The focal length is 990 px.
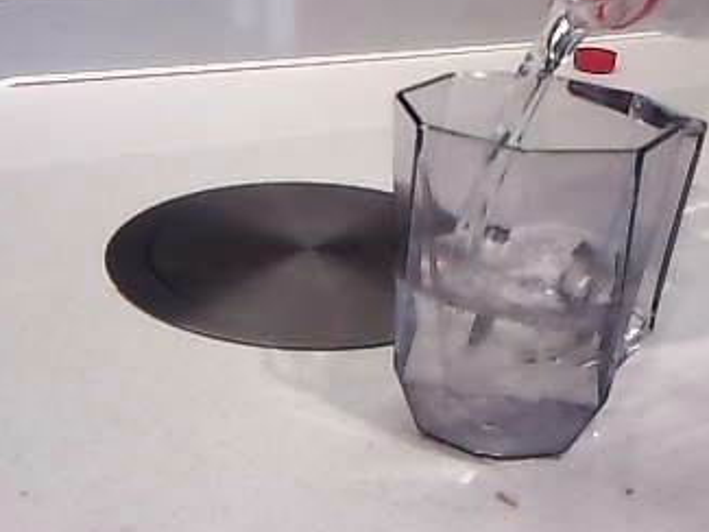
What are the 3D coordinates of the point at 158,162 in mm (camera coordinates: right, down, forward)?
(-102, -53, 531)

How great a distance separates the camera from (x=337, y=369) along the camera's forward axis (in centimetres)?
34.7

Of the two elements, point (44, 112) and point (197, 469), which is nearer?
point (197, 469)

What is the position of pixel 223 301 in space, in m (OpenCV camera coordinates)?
(-0.050, 0.014, 0.387)

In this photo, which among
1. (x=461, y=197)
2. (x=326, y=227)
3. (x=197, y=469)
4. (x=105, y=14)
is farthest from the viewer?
(x=105, y=14)

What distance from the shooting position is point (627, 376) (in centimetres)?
35.2

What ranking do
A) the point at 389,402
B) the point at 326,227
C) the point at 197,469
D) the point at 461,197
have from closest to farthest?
the point at 461,197 < the point at 197,469 < the point at 389,402 < the point at 326,227

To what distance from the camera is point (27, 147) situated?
53.8 centimetres

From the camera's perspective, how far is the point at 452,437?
0.303 m

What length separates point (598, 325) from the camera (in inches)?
11.13

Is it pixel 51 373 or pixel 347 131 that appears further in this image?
pixel 347 131

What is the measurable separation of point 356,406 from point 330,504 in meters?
0.053

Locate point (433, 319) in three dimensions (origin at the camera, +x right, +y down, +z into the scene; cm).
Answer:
(2.3, 1.6, 28.8)

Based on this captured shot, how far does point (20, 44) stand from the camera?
2.129 ft

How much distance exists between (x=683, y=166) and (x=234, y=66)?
1.537ft

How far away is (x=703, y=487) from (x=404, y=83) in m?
0.458

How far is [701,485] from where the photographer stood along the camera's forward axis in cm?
29.4

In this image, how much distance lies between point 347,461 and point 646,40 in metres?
0.677

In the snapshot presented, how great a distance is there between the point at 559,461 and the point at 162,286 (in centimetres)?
17.7

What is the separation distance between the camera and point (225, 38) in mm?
714

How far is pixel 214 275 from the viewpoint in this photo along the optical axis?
407mm

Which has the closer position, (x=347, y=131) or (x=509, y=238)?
(x=509, y=238)

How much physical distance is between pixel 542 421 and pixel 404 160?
0.090 m
